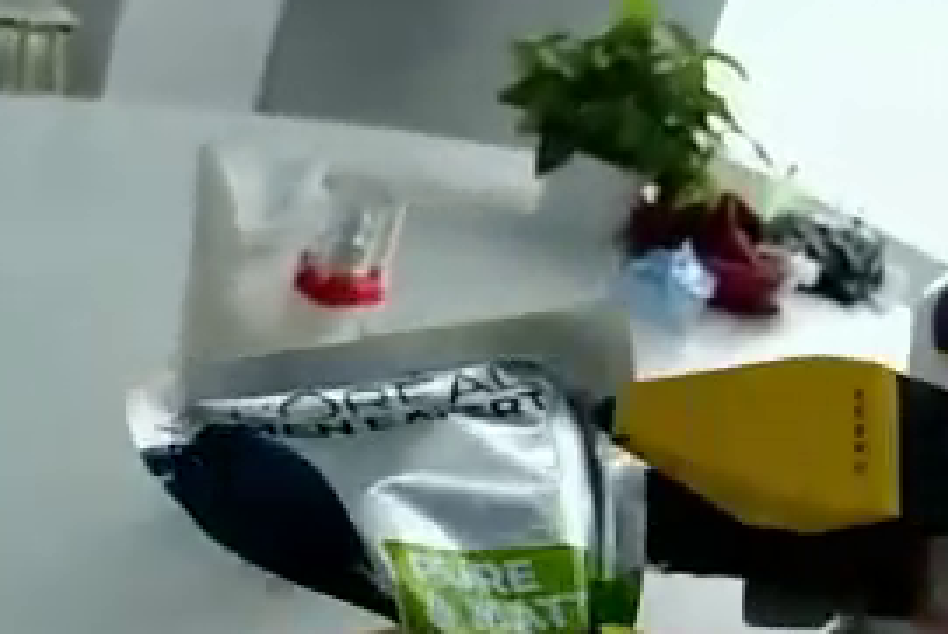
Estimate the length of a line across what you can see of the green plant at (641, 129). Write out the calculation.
Actual size ≈ 26.6 cm
Opposite edges: (595, 34), (675, 198)
Size in the image = √((675 - 595)² + (198 - 34)²) = 182 px
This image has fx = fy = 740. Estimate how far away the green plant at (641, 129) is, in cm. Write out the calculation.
Depth = focal length · actual size / size in the image = 740 · 26.6 / 182 = 108.2 cm
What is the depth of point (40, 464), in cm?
32.1
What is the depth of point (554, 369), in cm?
14.5
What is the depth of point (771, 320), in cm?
100.7
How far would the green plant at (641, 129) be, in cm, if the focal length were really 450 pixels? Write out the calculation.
Depth = focal length · actual size / size in the image = 450 · 26.6 / 182 = 65.8 cm
